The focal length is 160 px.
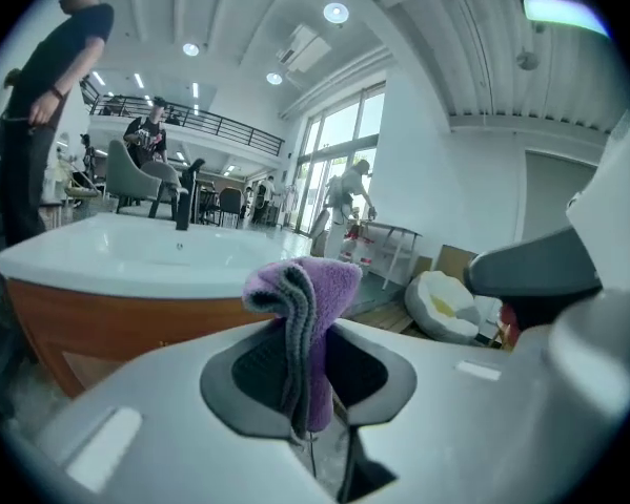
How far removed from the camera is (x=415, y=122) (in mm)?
1963

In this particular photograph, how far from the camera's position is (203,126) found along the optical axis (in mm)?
3638

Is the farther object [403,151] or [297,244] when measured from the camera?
[297,244]

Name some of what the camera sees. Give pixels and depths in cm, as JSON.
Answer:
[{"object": "purple cloth", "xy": [306, 303], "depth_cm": 8.7}]

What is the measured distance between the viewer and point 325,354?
0.090 meters

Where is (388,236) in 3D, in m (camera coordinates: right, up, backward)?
(1.026, 0.205, -2.104)

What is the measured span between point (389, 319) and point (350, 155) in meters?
3.703

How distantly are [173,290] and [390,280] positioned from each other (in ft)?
7.777

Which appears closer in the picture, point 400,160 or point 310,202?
point 400,160

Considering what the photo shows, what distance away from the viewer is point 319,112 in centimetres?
454.2

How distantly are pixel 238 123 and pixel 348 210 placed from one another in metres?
5.645

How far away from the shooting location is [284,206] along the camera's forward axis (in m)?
5.074

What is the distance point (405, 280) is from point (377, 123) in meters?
3.466

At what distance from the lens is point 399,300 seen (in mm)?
1745

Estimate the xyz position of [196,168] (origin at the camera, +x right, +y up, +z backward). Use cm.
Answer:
(-34.0, 23.7, -35.2)

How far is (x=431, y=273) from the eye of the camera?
1.605m

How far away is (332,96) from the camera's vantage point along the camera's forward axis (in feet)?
11.829

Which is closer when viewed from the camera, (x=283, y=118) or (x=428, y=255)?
(x=428, y=255)
